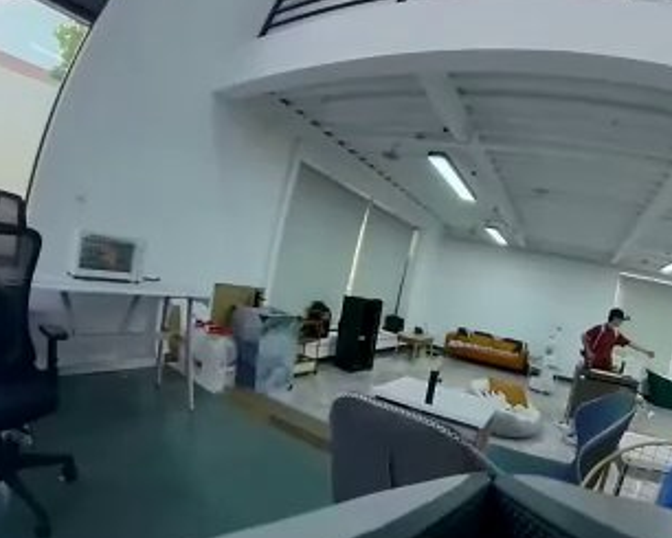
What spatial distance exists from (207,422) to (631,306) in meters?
5.667

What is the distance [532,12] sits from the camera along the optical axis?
4.394 feet

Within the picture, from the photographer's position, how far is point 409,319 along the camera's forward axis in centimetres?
585.1

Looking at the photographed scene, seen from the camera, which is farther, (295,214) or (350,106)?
(295,214)

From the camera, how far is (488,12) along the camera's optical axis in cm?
149.6

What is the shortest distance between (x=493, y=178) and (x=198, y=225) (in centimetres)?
305.8

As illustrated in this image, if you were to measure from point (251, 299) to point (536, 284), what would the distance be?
423.4 centimetres

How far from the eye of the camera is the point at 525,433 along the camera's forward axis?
2613 mm

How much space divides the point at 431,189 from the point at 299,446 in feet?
13.566

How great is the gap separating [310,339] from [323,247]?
47.87 inches

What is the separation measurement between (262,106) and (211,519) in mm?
3370

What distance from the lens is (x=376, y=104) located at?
297.0 centimetres

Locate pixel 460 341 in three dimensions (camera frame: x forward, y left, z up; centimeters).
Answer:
(560.8, -216.8, -130.7)

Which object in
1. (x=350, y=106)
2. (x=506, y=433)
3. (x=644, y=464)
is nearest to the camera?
(x=644, y=464)

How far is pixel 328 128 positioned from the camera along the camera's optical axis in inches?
151.65

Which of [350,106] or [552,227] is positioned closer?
[350,106]

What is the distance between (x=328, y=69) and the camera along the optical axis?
2.205 meters

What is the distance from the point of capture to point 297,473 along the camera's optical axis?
1.592 metres

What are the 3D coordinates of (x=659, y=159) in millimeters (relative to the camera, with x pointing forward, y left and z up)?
(1783, -2469, 1046)

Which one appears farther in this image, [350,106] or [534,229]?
[534,229]

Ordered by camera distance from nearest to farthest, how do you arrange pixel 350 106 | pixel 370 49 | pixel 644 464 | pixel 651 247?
pixel 644 464
pixel 370 49
pixel 350 106
pixel 651 247

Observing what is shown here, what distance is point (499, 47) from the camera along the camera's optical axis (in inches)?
55.97

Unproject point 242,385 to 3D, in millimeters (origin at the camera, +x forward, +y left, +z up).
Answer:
(3241, 932, -1066)
